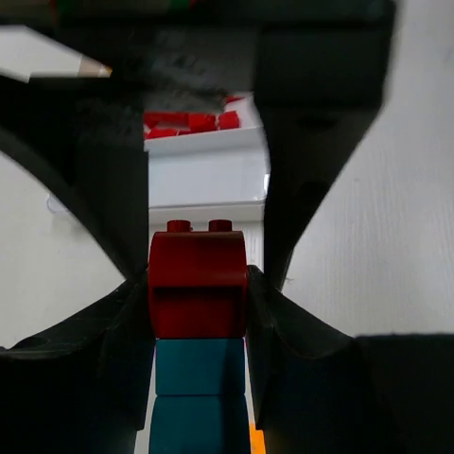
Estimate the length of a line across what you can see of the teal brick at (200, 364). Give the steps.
True size ≈ 1.9 cm
Edge pixels: (200, 339), (200, 394)
Size in pixels = 394 - 339 = 55 px
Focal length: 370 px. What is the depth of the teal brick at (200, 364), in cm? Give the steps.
Depth = focal length · true size / size in pixels = 370 · 1.9 / 55 = 12.8 cm
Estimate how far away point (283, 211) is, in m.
0.111
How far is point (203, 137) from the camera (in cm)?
39.8
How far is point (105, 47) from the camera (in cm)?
8.7
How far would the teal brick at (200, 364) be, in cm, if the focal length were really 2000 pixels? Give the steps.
Depth = focal length · true size / size in pixels = 2000 · 1.9 / 55 = 69.1 cm
